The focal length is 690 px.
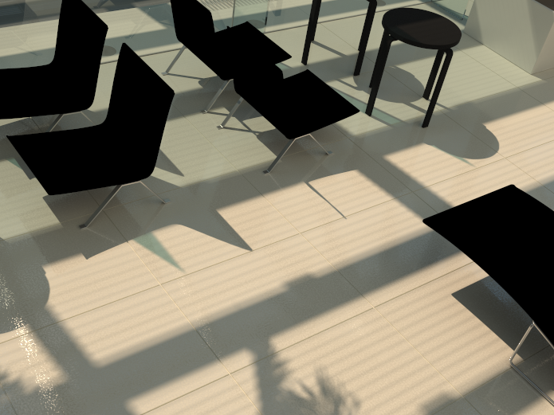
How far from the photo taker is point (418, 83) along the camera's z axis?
23.1 ft

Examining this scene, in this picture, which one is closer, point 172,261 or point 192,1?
point 172,261

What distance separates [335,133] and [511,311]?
2232 millimetres

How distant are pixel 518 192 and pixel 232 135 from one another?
2.30 m

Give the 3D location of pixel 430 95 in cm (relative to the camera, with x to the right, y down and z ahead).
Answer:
(147, -105, 689)

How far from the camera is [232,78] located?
6024 millimetres

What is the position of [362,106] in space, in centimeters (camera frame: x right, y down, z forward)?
(78, -91, 654)

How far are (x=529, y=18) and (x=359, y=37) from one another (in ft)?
5.61

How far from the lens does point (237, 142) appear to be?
5.80 metres

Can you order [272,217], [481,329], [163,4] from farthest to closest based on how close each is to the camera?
[163,4], [272,217], [481,329]

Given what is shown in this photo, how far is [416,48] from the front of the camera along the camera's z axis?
766 centimetres

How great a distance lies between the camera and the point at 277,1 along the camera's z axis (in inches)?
286

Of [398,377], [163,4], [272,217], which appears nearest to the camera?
[398,377]

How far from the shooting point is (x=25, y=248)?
4.49m

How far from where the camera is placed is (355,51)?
7384 mm

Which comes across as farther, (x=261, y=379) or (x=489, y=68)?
(x=489, y=68)

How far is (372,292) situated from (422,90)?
117 inches

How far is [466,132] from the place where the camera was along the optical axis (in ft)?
21.2

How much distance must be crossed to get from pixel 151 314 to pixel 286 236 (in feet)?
4.00

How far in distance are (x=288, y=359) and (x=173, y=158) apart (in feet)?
6.89

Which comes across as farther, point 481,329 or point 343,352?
point 481,329

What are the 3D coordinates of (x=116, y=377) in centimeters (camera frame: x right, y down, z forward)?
(-90, 95, 380)

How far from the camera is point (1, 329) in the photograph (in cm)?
394
